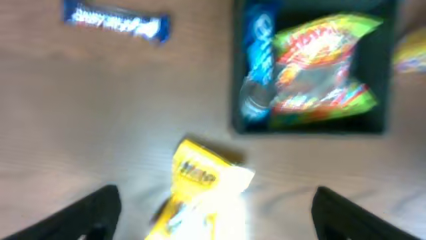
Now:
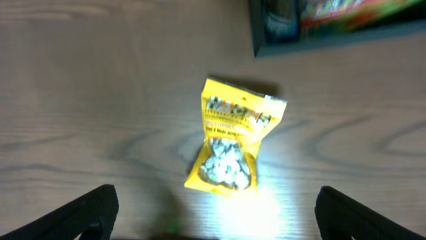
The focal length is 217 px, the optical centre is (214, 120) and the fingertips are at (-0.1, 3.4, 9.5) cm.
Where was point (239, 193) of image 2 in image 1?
out of view
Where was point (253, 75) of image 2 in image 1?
[226, 140]
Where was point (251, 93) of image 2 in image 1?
[221, 159]
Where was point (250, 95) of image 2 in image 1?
[220, 160]
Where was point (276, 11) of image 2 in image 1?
[253, 97]
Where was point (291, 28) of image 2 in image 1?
[264, 113]
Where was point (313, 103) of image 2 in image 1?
[273, 171]
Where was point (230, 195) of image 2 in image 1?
out of view
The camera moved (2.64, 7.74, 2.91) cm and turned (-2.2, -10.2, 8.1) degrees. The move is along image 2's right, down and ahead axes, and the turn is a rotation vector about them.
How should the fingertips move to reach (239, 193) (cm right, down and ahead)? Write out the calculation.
In image 1: out of view, so can't triangulate
Depth ≈ 30.2 cm
Right of the camera = (x − centre x) × depth ÷ focal length = (239 − 214) × 30.2 ÷ 217 = 3.5 cm
Down from the camera = (y − centre y) × depth ÷ focal length = (193 − 120) × 30.2 ÷ 217 = 10.2 cm
Offset = (right, down, depth) − fingertips = (3.5, 10.2, 30.2) − (-0.1, 3.4, 9.5) = (3.6, 6.8, 20.7) cm
Is that point where the fingertips would close? no
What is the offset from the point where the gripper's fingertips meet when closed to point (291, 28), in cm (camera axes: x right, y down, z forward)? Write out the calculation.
In image 1: (264, 113)
Lens distortion: small
Without the rotation = (264, 113) rotated by (2.2, 10.2, -8.1) degrees = (305, 94)
Shift in y = 94 − 28 = 66 px
Pixels from centre = 94 − 120 = -26 px
Depth = (focal length × move down − pixels from centre × move ahead) ÷ shift = (217 × 7.74 − (-26) × 2.91) ÷ 66 = (1679.58 − (-75.66)) ÷ 66 = 1755.24 ÷ 66 = 26.6 cm
Right of the camera = (x − centre x) × depth ÷ focal length = (291 − 214) × 26.6 ÷ 217 = 9.4 cm
Down from the camera = (y − centre y) × depth ÷ focal length = (28 − 120) × 26.6 ÷ 217 = -11.3 cm
Offset = (right, down, depth) − fingertips = (9.4, -11.3, 26.6) − (-0.1, 3.4, 9.5) = (9.5, -14.7, 17.1) cm
Is that point where the fingertips would close? no
